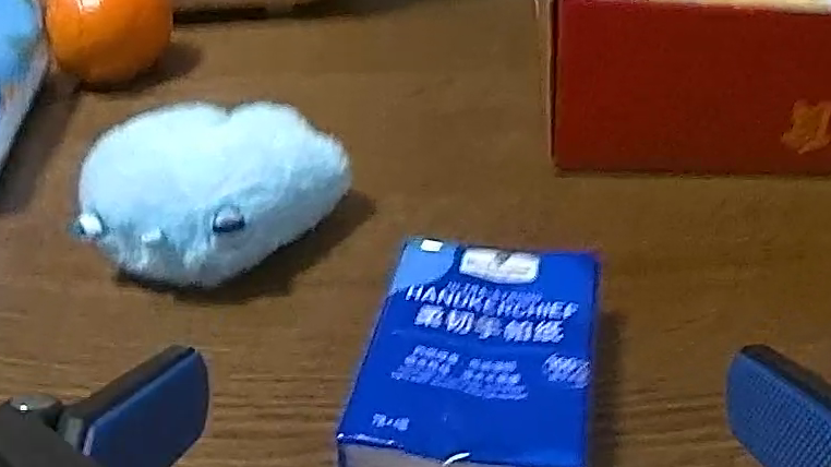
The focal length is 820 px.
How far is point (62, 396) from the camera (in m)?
0.196
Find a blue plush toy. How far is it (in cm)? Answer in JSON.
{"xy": [214, 194], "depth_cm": 22.6}
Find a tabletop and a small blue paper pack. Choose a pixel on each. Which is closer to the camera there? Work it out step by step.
Tabletop: at (694, 276), depth: about 24.5 cm
Small blue paper pack: at (476, 376), depth: about 17.6 cm
Depths: 17.6 < 24.5
Closer to the camera: small blue paper pack
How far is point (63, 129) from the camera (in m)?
0.327
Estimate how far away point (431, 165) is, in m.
0.302
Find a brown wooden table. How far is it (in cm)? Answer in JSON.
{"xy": [803, 254], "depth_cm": 25.2}
